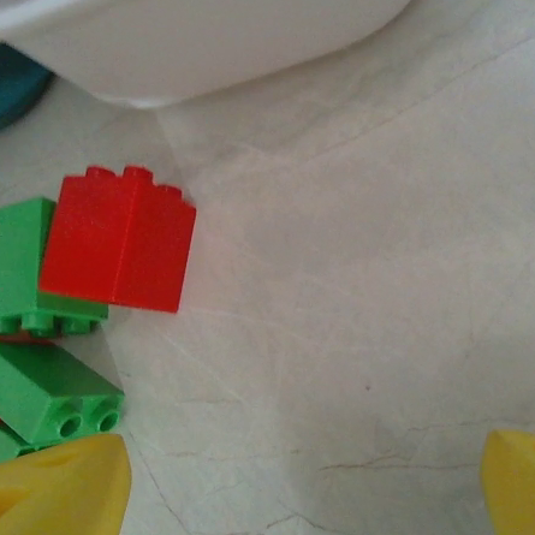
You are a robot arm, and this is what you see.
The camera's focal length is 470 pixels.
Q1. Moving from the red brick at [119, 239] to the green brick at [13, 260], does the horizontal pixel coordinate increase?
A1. no

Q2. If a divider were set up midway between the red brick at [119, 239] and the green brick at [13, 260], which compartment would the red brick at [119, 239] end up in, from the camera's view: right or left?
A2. right

